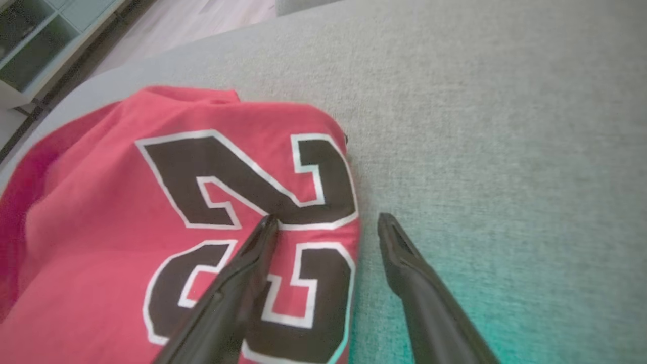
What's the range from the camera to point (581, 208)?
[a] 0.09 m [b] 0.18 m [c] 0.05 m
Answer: a
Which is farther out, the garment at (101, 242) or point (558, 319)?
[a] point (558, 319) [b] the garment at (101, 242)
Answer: b
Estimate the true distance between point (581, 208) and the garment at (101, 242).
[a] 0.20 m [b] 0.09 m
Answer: a
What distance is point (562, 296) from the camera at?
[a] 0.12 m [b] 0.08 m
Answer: b
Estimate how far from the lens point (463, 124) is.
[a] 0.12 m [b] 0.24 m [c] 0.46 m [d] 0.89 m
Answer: a
